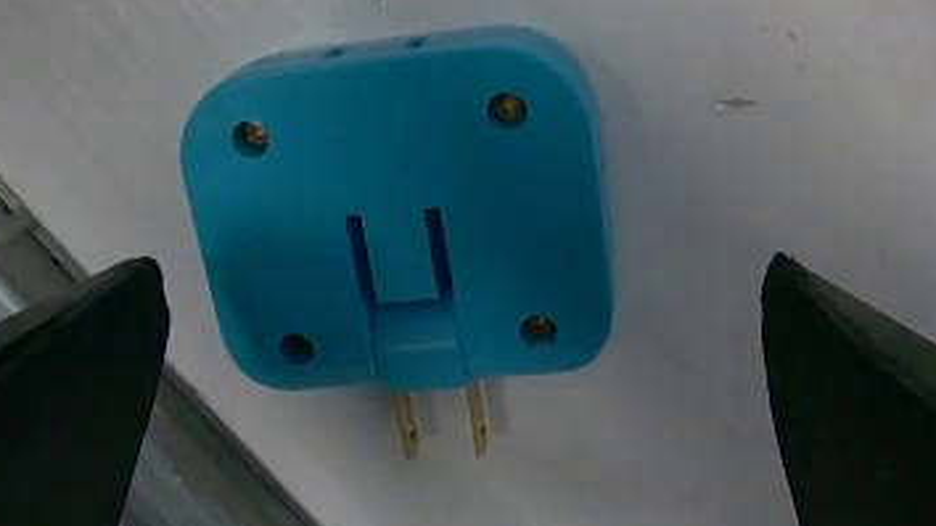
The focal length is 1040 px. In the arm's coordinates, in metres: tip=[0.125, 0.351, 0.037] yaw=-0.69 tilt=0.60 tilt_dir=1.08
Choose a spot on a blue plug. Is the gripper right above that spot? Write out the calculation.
Blue plug: pixel (395, 191)
Where the gripper would land: (470, 258)
Gap right in the picture ≈ -0.012 m
Gap up in the picture ≈ 0.010 m
Picture right, in the arm's axes = (cos(yaw), sin(yaw)) = (cos(-0.69), sin(-0.69)) = (0.771, -0.637)
Picture up, in the arm's axes = (-sin(yaw), cos(yaw)) = (0.637, 0.771)
Move = gap right × picture right + gap up × picture up = -0.012 × (0.771, -0.637) + 0.010 × (0.637, 0.771) = (-0.003, 0.015) m
Goal = tip + move = (0.125, 0.351) + (-0.003, 0.015) = (0.122, 0.366) m
Distance to move = √((-0.003)² + 0.015²) = 0.015 m
Lined up (within 0.02 m)? 0.015 < 0.02, so yes
